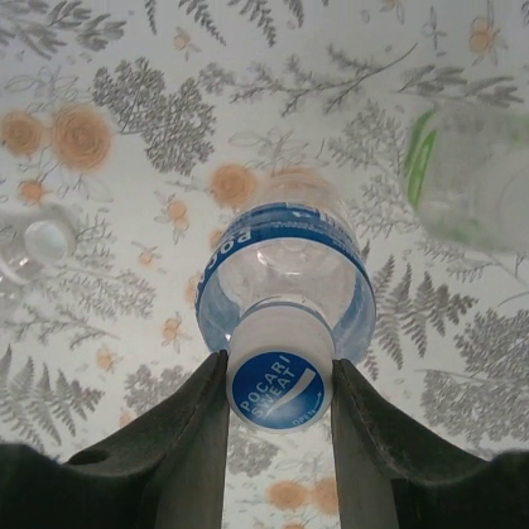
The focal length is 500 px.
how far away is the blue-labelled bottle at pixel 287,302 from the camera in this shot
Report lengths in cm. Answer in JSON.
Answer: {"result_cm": 14.3}
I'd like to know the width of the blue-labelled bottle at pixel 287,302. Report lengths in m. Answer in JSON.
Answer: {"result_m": 0.058}
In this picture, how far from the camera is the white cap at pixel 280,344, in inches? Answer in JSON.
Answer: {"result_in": 5.0}
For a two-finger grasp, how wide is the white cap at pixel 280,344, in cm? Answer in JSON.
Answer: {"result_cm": 2.7}
